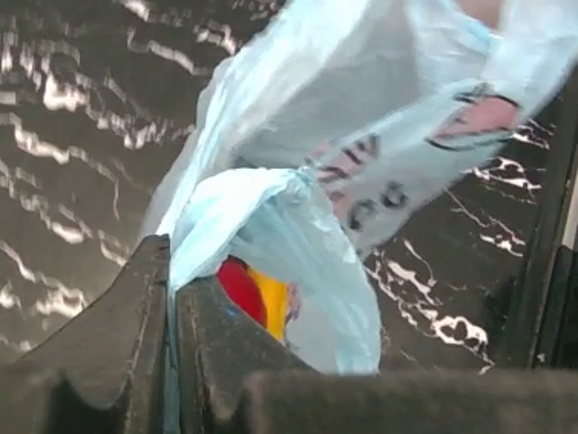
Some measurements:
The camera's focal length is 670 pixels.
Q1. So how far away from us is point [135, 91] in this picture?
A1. about 0.576 meters

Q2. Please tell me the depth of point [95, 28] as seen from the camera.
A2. about 0.596 meters

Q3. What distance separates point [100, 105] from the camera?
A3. about 0.562 meters

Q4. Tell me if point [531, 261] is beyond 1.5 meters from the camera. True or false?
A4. false

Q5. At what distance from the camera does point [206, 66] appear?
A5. about 0.606 meters

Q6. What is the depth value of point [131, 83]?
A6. about 0.579 meters

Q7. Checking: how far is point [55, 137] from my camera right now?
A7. about 0.539 meters

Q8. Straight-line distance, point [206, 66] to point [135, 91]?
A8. about 0.072 meters

